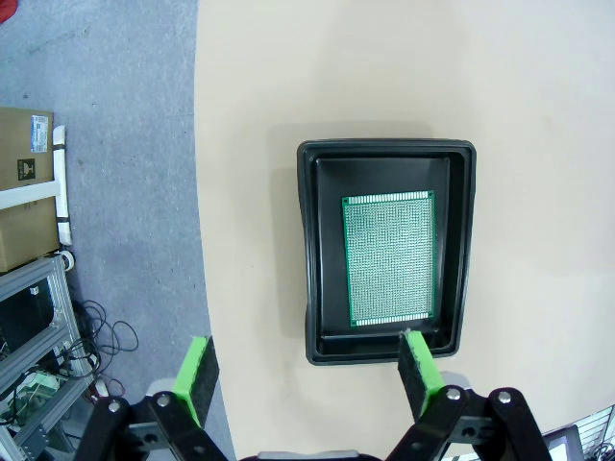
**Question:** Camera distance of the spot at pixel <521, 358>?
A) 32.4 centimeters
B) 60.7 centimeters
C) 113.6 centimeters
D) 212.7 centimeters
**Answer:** A)

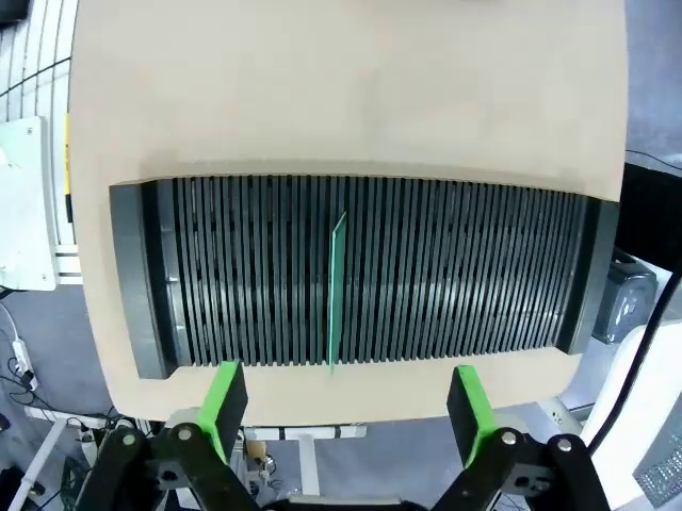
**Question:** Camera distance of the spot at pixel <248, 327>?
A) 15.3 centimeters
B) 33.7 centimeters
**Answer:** B)

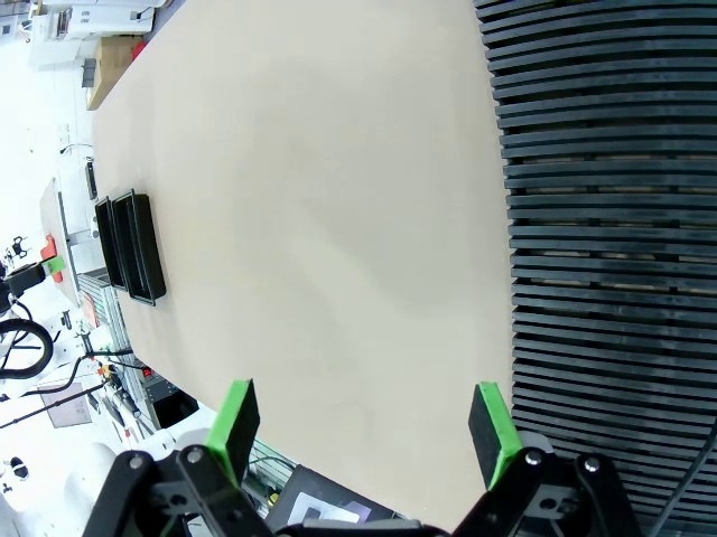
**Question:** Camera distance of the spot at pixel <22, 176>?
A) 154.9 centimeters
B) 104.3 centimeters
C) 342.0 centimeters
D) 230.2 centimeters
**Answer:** D)

